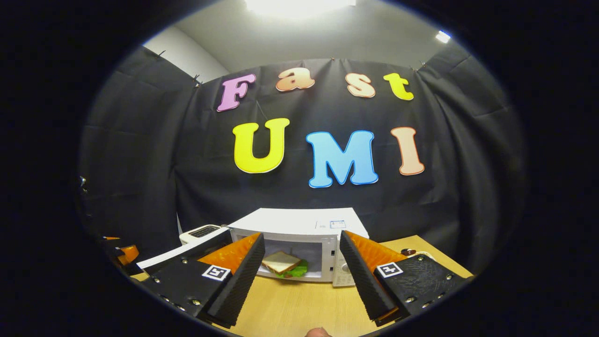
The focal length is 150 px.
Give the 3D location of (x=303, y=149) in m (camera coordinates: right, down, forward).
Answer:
(0.008, -0.127, 0.729)

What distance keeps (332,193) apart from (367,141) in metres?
0.35

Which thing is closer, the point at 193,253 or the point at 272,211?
the point at 193,253

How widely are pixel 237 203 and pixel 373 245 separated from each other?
752 mm

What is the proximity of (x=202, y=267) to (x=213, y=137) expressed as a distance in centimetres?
90.9

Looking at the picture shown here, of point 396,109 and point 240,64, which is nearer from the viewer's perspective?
point 396,109

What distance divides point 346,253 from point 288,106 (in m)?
0.83

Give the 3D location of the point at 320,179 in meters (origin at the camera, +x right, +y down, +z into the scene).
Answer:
(0.090, 0.042, 0.703)

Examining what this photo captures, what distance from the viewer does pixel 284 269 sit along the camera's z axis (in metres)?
0.37

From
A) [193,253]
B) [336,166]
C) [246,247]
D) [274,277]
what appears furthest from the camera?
[336,166]

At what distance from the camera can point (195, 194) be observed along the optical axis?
0.74m

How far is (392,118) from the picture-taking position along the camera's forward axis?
0.69 metres

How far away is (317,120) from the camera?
74.0cm

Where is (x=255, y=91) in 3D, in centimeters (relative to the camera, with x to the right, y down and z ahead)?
(-29.2, -58.5, 79.7)

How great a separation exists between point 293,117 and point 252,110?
261 mm

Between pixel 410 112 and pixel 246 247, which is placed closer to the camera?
pixel 246 247

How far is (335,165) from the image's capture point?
2.307ft

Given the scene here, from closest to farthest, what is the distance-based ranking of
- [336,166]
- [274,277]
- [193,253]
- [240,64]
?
[193,253], [274,277], [336,166], [240,64]

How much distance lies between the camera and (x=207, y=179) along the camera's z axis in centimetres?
74.8

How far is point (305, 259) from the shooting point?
45.5 cm

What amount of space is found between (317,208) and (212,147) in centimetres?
71.3

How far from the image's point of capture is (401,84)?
0.70m

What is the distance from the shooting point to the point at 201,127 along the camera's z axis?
77.9 cm
